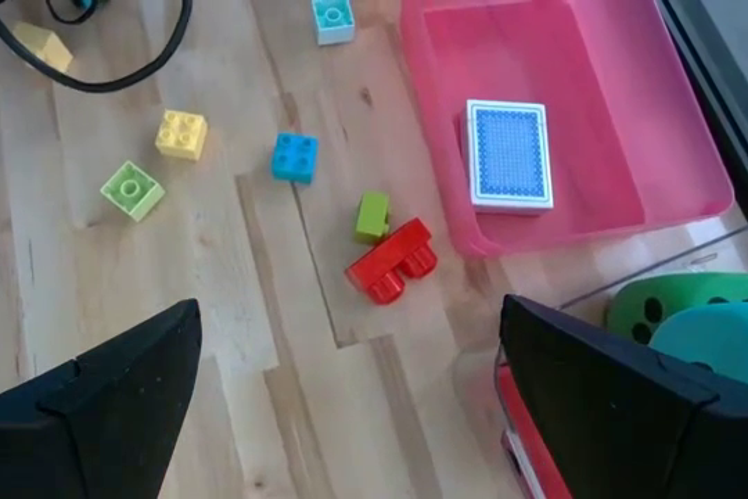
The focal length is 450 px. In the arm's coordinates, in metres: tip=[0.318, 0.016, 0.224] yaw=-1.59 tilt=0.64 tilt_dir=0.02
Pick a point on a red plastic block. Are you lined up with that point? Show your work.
Red plastic block: at (391, 261)
Going straight down, the gripper lands at: (341, 358)
Offset right in the image ≈ 0.035 m
Offset up in the image ≈ 0.067 m
Image right, in the arm's axes = (cos(yaw), sin(yaw)) = (cos(-1.59), sin(-1.59)) = (-0.019, -1.000)
Image up, in the arm's axes = (-sin(yaw), cos(yaw)) = (1.000, -0.019)
Move = offset right * image right + offset up * image up = 0.035 * (-0.019, -1.000) + 0.067 * (1.000, -0.019) = (0.066, -0.036) m
New position = tip + move = (0.318, 0.016) + (0.066, -0.036) = (0.384, -0.020) m
Distance to move = sqrt(0.066^2 + (-0.036)^2) = 0.075 m
Lined up (within 0.02 m)? 0.075 >= 0.02, so no
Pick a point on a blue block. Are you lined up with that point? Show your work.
Blue block: at (292, 157)
Going straight down, the gripper lands at: (341, 358)
Offset right in the image ≈ -0.038 m
Offset up in the image ≈ 0.151 m
Image right, in the arm's axes = (cos(yaw), sin(yaw)) = (cos(-1.59), sin(-1.59)) = (-0.019, -1.000)
Image up, in the arm's axes = (-sin(yaw), cos(yaw)) = (1.000, -0.019)
Move = offset right * image right + offset up * image up = -0.038 * (-0.019, -1.000) + 0.151 * (1.000, -0.019) = (0.152, 0.035) m
New position = tip + move = (0.318, 0.016) + (0.152, 0.035) = (0.470, 0.051) m
Distance to move = sqrt(0.152^2 + 0.035^2) = 0.156 m
Lined up (within 0.02 m)? 0.156 >= 0.02, so no
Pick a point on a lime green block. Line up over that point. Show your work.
Lime green block: at (133, 190)
Going straight down, the gripper lands at: (341, 358)
Offset right in the image ≈ -0.159 m
Offset up in the image ≈ 0.123 m
Image right, in the arm's axes = (cos(yaw), sin(yaw)) = (cos(-1.59), sin(-1.59)) = (-0.019, -1.000)
Image up, in the arm's axes = (-sin(yaw), cos(yaw)) = (1.000, -0.019)
Move = offset right * image right + offset up * image up = -0.159 * (-0.019, -1.000) + 0.123 * (1.000, -0.019) = (0.126, 0.157) m
New position = tip + move = (0.318, 0.016) + (0.126, 0.157) = (0.444, 0.173) m
Distance to move = sqrt(0.126^2 + 0.157^2) = 0.201 m
Already lined up (within 0.02 m)? 0.201 >= 0.02, so no
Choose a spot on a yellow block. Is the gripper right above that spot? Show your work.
Yellow block: at (182, 135)
Going straight down, the gripper lands at: (341, 358)
Offset right in the image ≈ -0.124 m
Offset up in the image ≈ 0.168 m
Image right, in the arm's axes = (cos(yaw), sin(yaw)) = (cos(-1.59), sin(-1.59)) = (-0.019, -1.000)
Image up, in the arm's axes = (-sin(yaw), cos(yaw)) = (1.000, -0.019)
Move = offset right * image right + offset up * image up = -0.124 * (-0.019, -1.000) + 0.168 * (1.000, -0.019) = (0.170, 0.121) m
New position = tip + move = (0.318, 0.016) + (0.170, 0.121) = (0.488, 0.137) m
Distance to move = sqrt(0.170^2 + 0.121^2) = 0.209 m
Lined up (within 0.02 m)? 0.209 >= 0.02, so no
